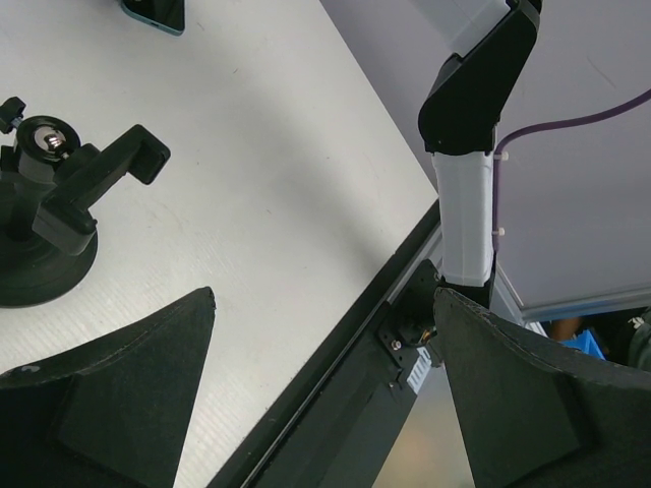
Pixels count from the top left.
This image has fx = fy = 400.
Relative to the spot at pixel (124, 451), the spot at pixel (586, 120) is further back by five hundred fifty-three millimetres.
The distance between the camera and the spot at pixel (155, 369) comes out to ninety-nine millimetres.
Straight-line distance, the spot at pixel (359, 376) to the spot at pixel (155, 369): four hundred forty-five millimetres.
